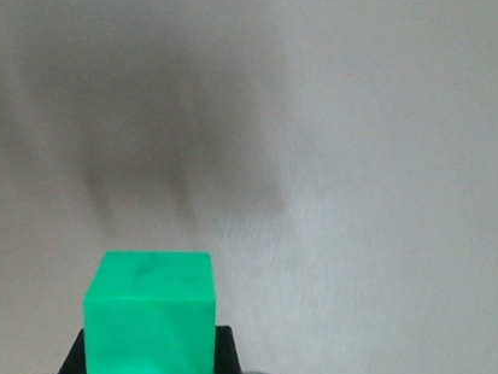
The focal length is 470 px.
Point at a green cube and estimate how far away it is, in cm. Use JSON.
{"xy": [150, 301], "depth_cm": 12.3}
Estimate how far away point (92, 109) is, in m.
0.24
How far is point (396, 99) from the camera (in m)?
0.23
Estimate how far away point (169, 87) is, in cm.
23.5
